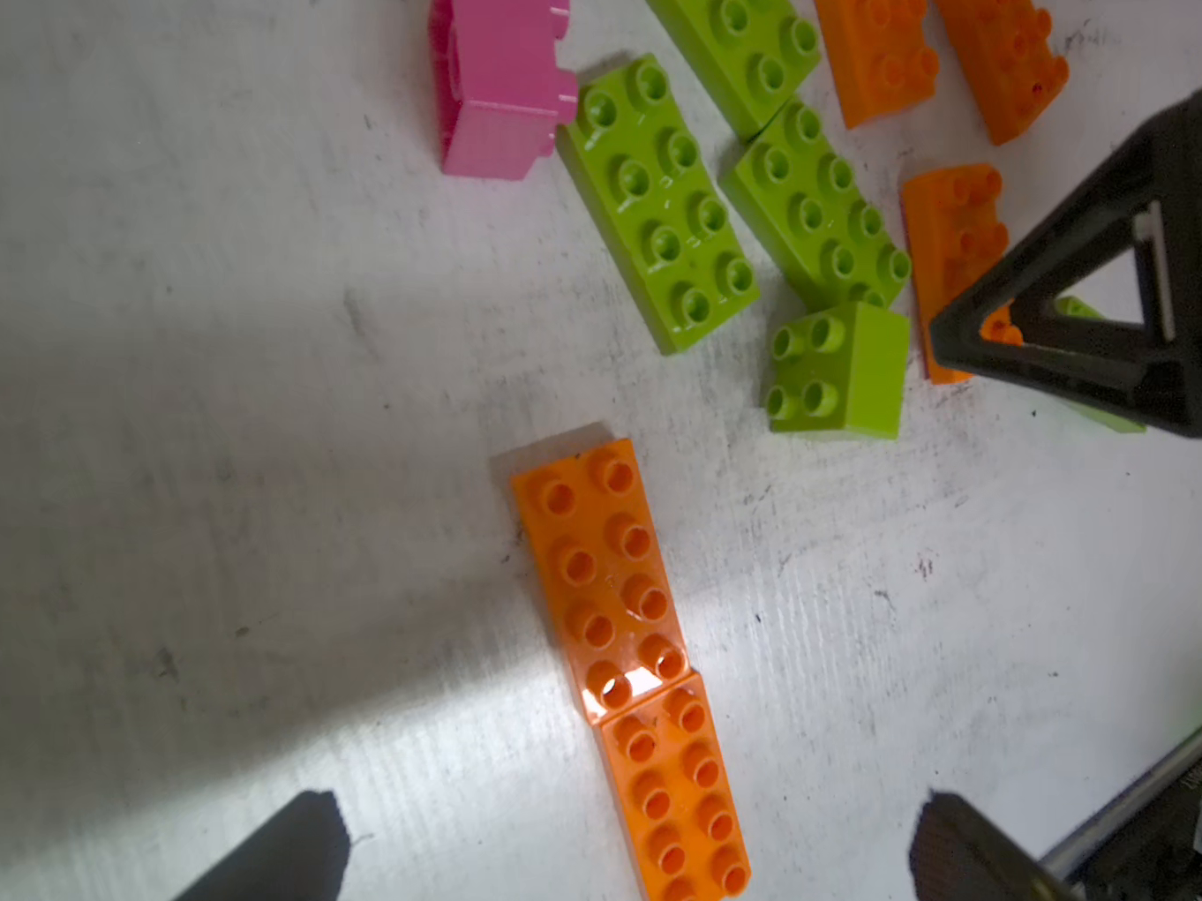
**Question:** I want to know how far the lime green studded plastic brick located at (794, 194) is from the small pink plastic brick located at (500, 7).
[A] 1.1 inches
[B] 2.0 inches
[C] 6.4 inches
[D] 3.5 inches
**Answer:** [D]

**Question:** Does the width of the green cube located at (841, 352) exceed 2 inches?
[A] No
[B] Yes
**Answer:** [A]

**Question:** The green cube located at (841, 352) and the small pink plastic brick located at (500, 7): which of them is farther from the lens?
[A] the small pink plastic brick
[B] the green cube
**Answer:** [B]

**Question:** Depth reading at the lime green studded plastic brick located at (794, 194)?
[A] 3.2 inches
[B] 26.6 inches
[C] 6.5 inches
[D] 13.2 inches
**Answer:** [C]

